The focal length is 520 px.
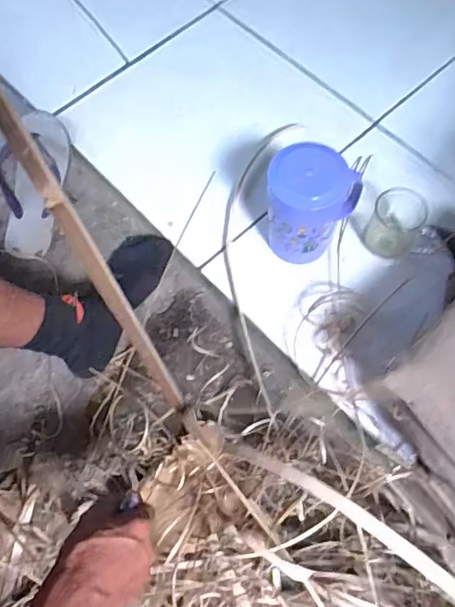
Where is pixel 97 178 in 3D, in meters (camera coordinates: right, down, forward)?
(-0.218, -0.209, 0.872)

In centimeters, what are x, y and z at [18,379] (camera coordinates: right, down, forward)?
(-31.5, 11.5, 78.2)

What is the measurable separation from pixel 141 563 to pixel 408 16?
1.01 m

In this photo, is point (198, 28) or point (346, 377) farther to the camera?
point (198, 28)

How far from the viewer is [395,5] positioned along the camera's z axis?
3.231ft

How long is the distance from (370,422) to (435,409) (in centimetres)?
13.7

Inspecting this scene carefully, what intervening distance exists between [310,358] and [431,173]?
0.36 m

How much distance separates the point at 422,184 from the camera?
0.82 meters

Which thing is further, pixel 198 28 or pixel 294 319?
pixel 198 28

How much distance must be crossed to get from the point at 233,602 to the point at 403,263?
0.50 meters

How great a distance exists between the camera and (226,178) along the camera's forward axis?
0.85m

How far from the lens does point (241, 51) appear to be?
3.014ft

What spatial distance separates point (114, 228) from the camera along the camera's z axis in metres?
0.85

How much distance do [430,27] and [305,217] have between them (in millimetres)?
575

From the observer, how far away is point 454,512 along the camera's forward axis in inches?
24.62

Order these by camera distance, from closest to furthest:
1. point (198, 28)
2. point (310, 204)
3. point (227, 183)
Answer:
point (310, 204) < point (227, 183) < point (198, 28)

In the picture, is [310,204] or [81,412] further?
[81,412]

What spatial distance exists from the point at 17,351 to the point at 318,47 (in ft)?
2.52

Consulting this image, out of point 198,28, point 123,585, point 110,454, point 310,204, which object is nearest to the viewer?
point 123,585

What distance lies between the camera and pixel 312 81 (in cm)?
87.9

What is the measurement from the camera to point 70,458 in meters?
0.73

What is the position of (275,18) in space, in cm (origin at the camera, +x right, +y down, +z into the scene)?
(9.2, -54.8, 100.6)

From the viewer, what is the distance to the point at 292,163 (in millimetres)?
650
